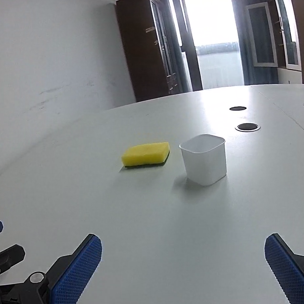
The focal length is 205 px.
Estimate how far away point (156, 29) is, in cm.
190.2
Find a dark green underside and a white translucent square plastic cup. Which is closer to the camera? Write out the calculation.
Dark green underside: at (163, 164), depth ~ 40.8 cm
White translucent square plastic cup: at (204, 163), depth ~ 29.5 cm
Compare the depths: 29.5 < 40.8
Closer to the camera: white translucent square plastic cup
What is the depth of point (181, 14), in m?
2.575
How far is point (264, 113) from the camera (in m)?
0.572
